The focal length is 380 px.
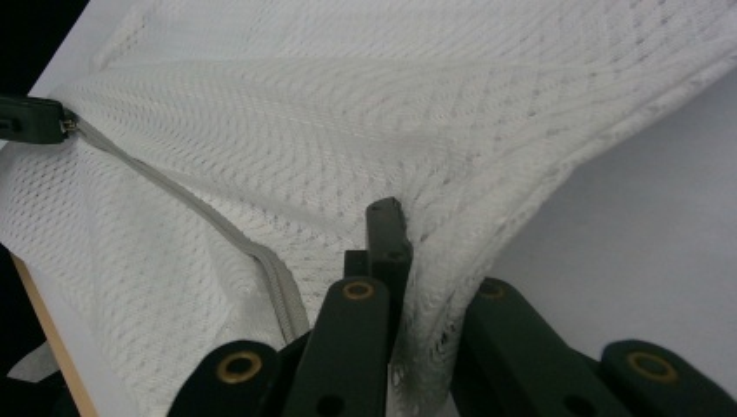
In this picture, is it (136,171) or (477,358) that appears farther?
(136,171)

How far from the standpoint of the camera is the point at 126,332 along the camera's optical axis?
179 millimetres

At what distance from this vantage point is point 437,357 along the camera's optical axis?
73mm

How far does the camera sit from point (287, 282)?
135 mm

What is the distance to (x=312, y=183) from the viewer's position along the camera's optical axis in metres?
0.15

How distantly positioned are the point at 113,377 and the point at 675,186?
248 mm

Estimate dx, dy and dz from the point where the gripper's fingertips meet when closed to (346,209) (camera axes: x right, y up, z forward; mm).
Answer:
(-16, 6, 21)

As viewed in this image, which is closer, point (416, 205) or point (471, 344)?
point (471, 344)

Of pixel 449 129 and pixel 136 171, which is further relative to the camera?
pixel 136 171

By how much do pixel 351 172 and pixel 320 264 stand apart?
1.44 inches

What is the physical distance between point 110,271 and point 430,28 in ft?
0.65

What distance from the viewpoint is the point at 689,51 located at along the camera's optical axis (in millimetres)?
87

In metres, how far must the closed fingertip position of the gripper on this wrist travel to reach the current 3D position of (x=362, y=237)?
0.02

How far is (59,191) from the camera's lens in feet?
0.81

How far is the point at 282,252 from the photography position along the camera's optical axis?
0.15m

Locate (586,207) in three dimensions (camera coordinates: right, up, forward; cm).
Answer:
(6.7, 0.0, 11.5)

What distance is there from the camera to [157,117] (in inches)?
8.69

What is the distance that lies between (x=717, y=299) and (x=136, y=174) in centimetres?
25.4

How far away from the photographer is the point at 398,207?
0.11 meters

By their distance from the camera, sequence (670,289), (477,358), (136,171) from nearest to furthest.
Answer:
(477,358) → (670,289) → (136,171)

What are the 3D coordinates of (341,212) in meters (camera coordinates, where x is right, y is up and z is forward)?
(-0.009, -0.002, 0.135)

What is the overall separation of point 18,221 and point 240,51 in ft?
0.62

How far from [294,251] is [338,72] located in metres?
0.08

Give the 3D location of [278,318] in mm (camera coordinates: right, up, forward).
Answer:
(-31, -38, 130)

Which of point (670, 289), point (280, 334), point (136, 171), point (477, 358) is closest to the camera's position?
point (477, 358)

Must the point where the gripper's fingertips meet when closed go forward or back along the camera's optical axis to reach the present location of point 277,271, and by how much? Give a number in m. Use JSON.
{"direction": "forward", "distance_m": 0.028}

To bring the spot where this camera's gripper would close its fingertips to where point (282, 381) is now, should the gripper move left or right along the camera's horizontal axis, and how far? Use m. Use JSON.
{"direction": "left", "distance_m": 0.022}
